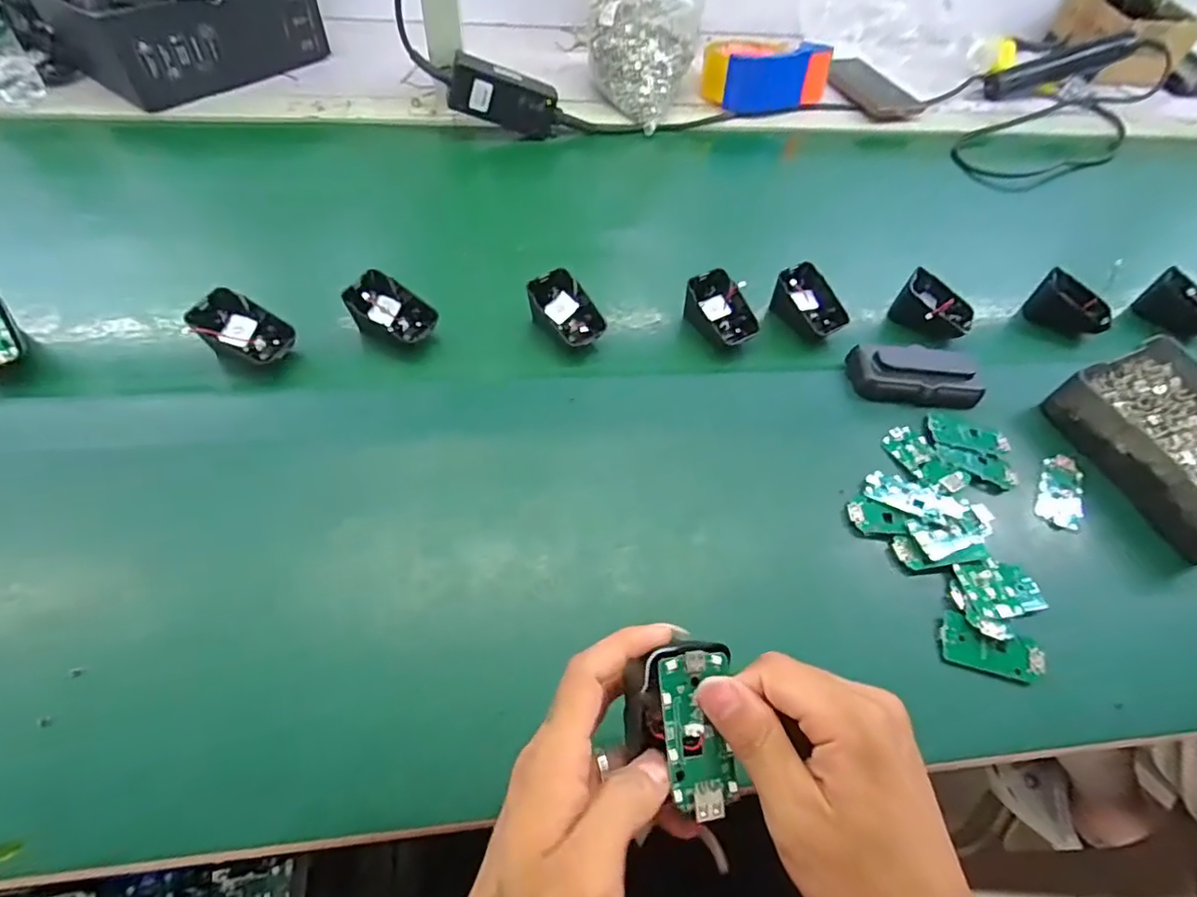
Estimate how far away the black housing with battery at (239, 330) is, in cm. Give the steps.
Edge pixels: (197, 302), (284, 358)
True size ≈ 8.0 cm
Size in pixels = √((284 - 197)² + (358 - 302)²) = 103 px
Focal length ≈ 590 px
Distance from the camera = focal length · true size / size in pixels = 590 · 8.0 / 103 = 45.8 cm
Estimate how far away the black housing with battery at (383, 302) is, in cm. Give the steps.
Edge pixels: (351, 284), (425, 339)
True size ≈ 7.6 cm
Size in pixels = √((425 - 351)² + (339 - 284)²) = 92 px
Distance from the camera = focal length · true size / size in pixels = 590 · 7.6 / 92 = 48.7 cm
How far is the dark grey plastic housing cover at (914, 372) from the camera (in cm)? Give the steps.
Edge pixels: (845, 370), (982, 384)
True size ≈ 11.5 cm
Size in pixels = √((982 - 845)² + (384 - 370)²) = 138 px
Distance from the camera = focal length · true size / size in pixels = 590 · 11.5 / 138 = 49.2 cm
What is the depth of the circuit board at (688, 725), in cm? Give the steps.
Edge pixels: (692, 648), (703, 823)
True size ≈ 7.5 cm
Size in pixels = √((703 - 692)² + (823 - 648)²) = 175 px
Distance from the camera = focal length · true size / size in pixels = 590 · 7.5 / 175 = 25.3 cm
